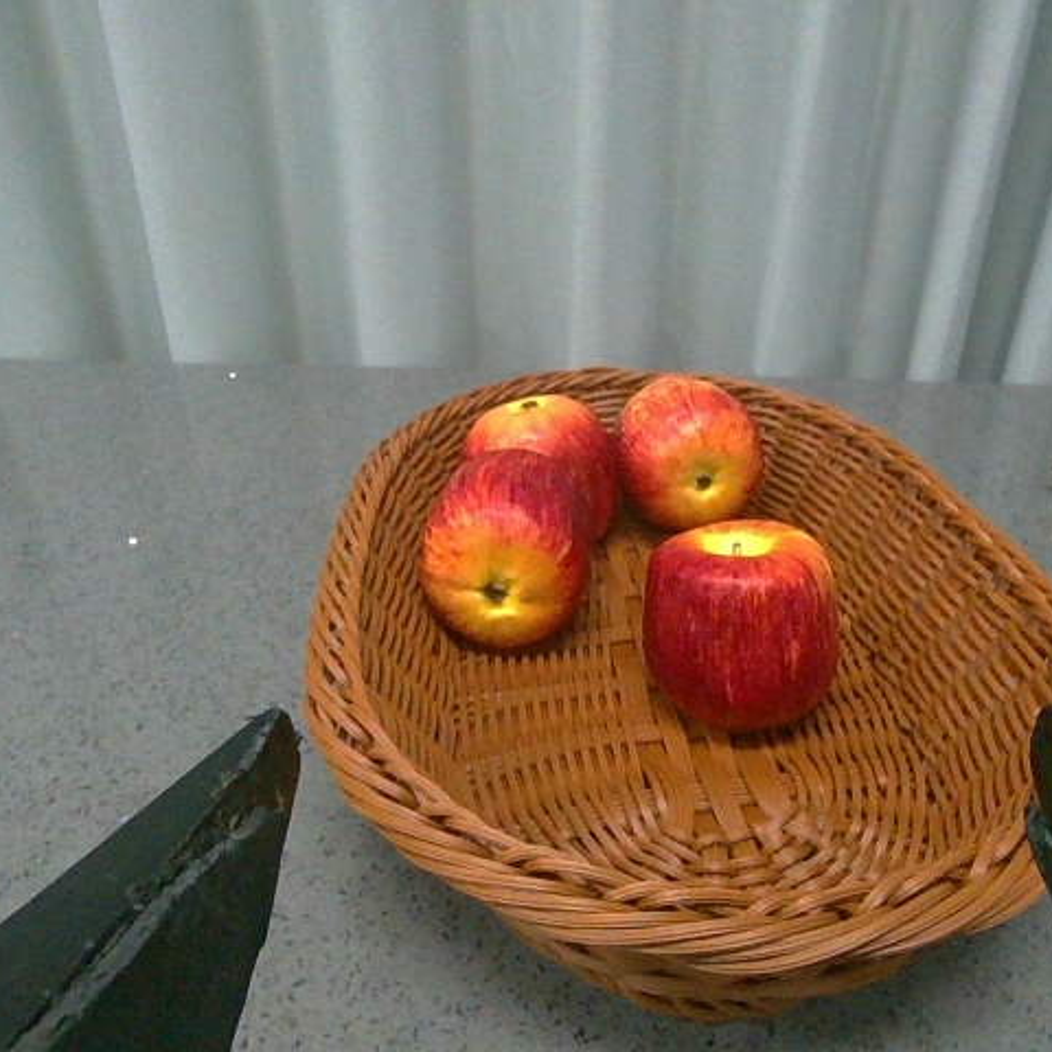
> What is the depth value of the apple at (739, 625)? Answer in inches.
Roughly 10.5 inches.
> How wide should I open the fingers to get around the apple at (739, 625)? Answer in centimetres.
Roughly 6.2 centimetres.
